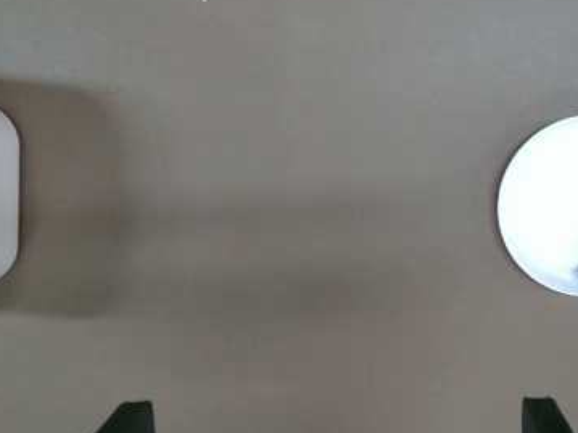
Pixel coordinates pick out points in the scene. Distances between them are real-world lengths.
Between the spot at pixel (156, 340) and the spot at pixel (31, 425), how far is it? -> Around 18.8 cm.
If I'm looking through this camera, how far away is the spot at pixel (31, 425)? -> Around 77.5 cm.
In this picture, how far from the camera is the spot at pixel (450, 105)? -> Around 61.4 cm.
